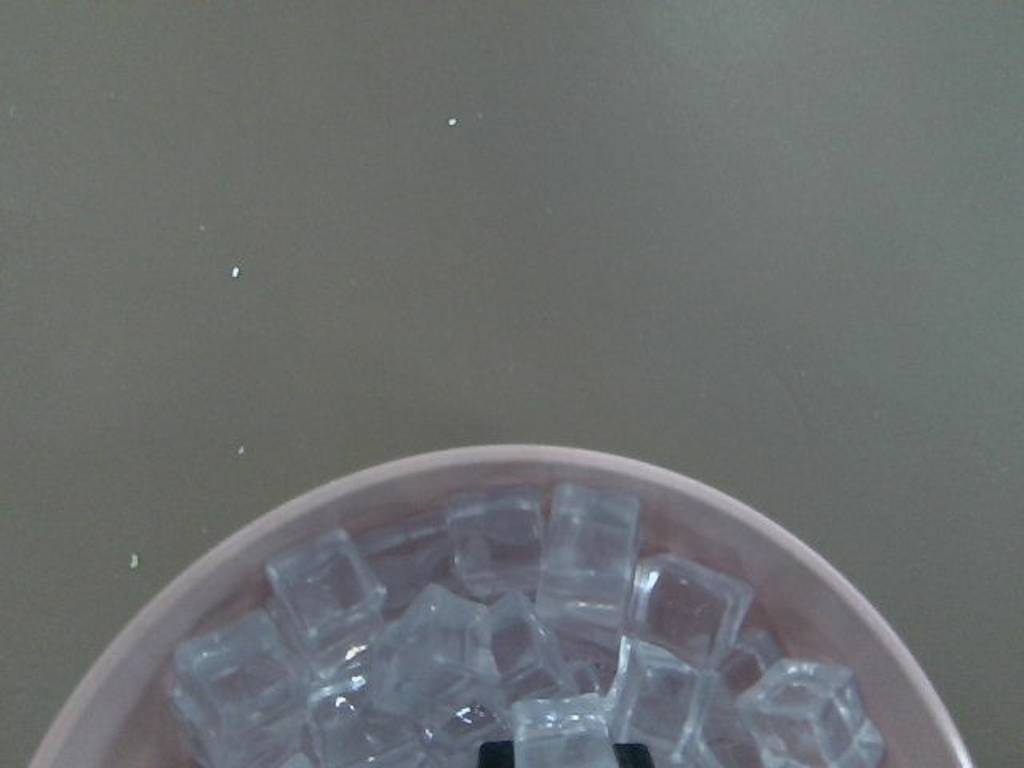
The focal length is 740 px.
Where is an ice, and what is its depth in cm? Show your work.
Location: (805, 716)
Endpoints: (741, 713), (864, 713)
Apparent size = 864 − 741 = 123 px
Actual size ≈ 2.7 cm
Distance from the camera = focal length × actual size ÷ apparent size = 740 × 2.7 ÷ 123 = 16.2 cm
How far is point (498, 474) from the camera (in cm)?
16.3
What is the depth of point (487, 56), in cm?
28.1
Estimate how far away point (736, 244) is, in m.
0.276
